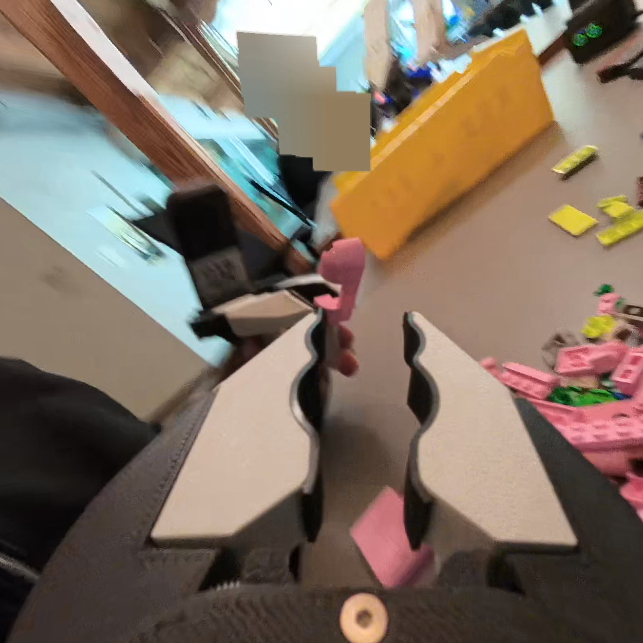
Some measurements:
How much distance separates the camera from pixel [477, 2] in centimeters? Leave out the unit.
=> 379.0
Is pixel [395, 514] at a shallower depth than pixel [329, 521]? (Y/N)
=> Y
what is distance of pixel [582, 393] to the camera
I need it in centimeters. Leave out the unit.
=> 17.1
